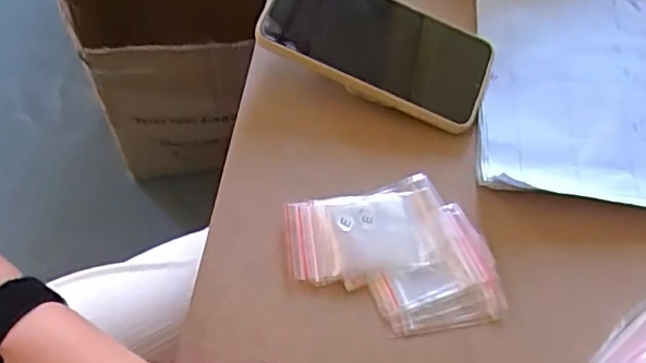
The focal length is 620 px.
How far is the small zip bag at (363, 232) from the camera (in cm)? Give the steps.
Edges: (286, 254), (426, 235)
Real size: about 9.0 cm
Apparent size = sqrt((426 - 286)^2 + (254 - 235)^2) = 141 px
Depth = focal length * real size / apparent size = 620 * 9.0 / 141 = 39.6 cm
